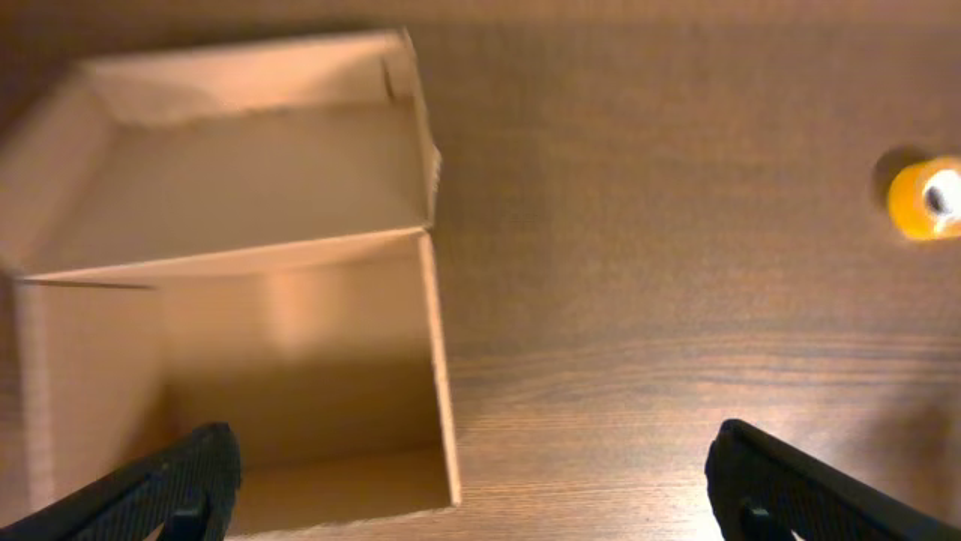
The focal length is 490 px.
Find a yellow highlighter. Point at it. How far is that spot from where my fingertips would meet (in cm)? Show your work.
Where the fingertips would meet: pixel (477, 445), depth: about 9.5 cm
Yellow highlighter: pixel (925, 187), depth: about 34.5 cm
Forward = object depth - fingertip depth = 34.5 - 9.5 = 25.0 cm
Right of the fingertips: about 31.8 cm
Down from the fingertips: about -9.5 cm
Distance = sqrt(forward^2 + right^2 + down^2) = sqrt(25.0^2 + 31.8^2 + (-9.5)^2) = 41.6 cm
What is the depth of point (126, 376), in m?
0.287
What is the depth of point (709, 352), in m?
0.348
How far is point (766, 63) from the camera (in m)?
0.360
